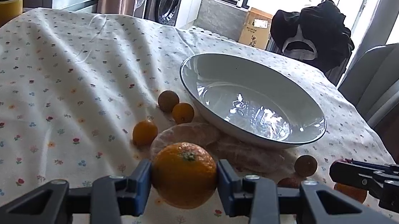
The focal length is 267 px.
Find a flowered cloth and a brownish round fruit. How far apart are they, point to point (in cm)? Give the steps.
Flowered cloth: pixel (27, 85), depth ≈ 29.4 cm
Brownish round fruit: pixel (168, 101), depth ≈ 31.5 cm
Gap across the image ≈ 17.9 cm
Depth gap = 31.5 − 29.4 = 2.1 cm
Distance = √(gap across the image² + depth gap²) = √(17.9² + 2.1²) = 18.0 cm
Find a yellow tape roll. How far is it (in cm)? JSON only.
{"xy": [4, 8], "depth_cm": 40.2}
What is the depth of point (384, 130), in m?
0.74
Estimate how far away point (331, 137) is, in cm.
36.5
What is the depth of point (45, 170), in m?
0.21
